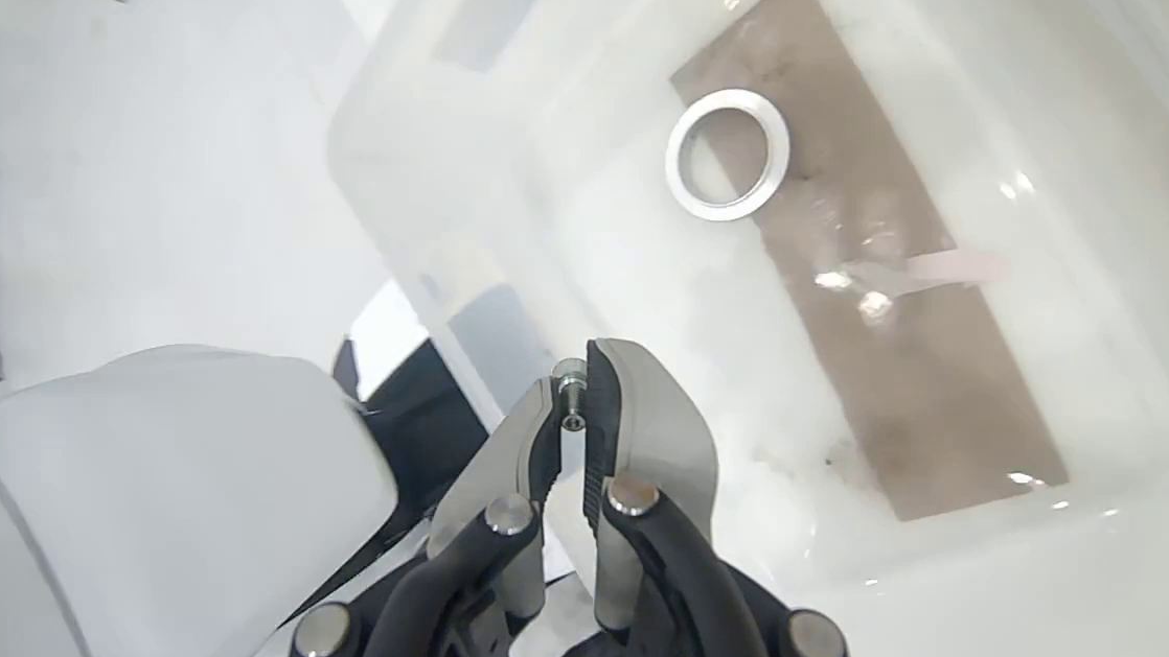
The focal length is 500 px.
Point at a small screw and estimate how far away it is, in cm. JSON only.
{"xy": [567, 379], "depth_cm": 12.6}
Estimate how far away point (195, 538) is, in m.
0.243
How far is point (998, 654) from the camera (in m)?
0.207
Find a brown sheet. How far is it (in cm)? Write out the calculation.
Pixel: (921, 352)
Edges: (740, 17), (986, 503)
Size in the image = √((986 − 740)² + (503 − 17)²) = 545 px
Actual size ≈ 21.7 cm
Distance = focal length × actual size / size in the image = 500 × 21.7 / 545 = 19.9 cm
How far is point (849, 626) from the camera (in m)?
0.236
